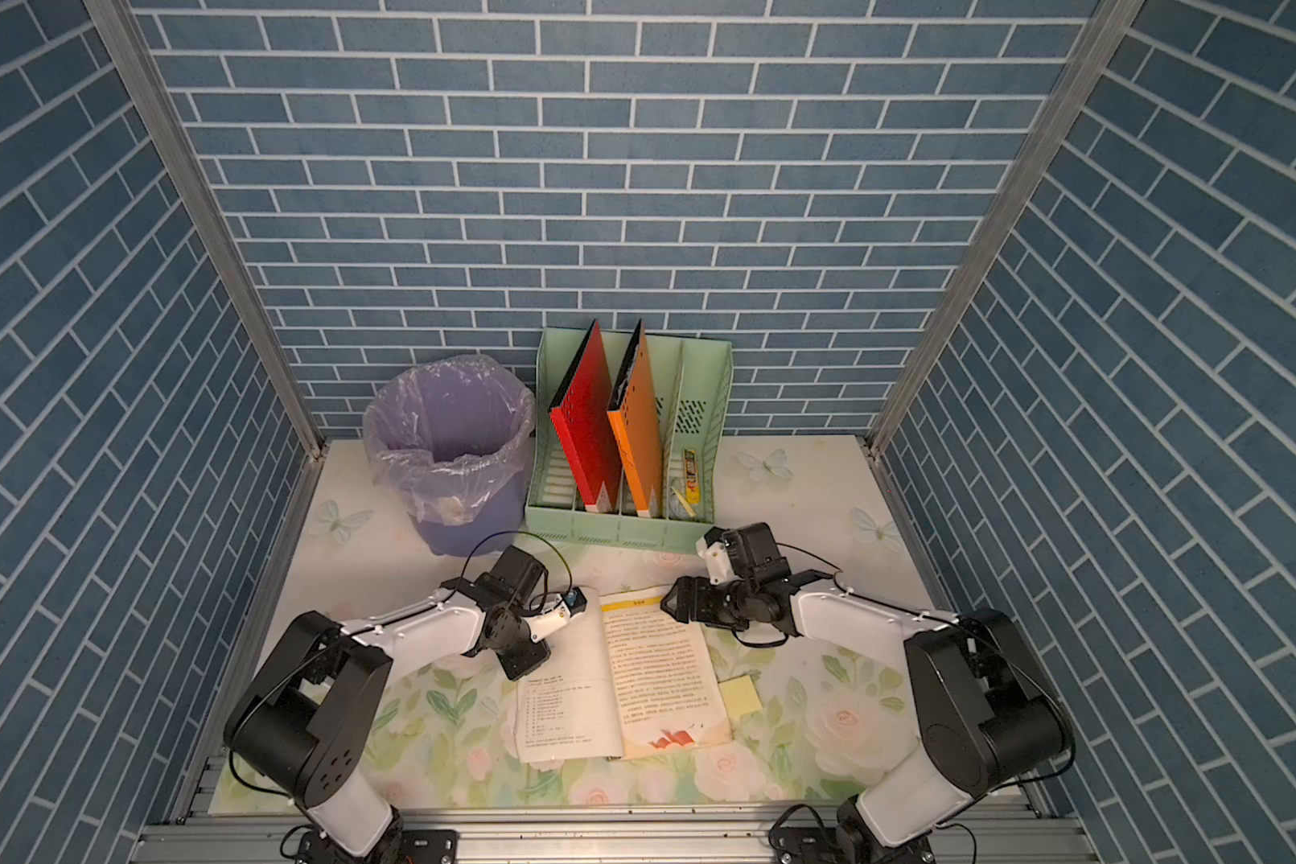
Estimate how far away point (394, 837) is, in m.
0.665
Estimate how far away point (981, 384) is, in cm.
97.3
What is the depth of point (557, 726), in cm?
84.8
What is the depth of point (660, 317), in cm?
104.5
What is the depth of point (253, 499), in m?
1.049
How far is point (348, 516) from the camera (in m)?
1.106
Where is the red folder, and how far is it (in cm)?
(585, 416), 87.3 cm
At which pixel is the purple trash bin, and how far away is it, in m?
(449, 440), 1.040 m
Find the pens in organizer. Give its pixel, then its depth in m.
(692, 495), 1.128 m
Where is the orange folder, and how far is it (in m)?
(631, 407), 0.879 m
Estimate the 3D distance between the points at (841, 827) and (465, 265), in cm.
94.0
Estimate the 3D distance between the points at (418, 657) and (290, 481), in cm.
77.1
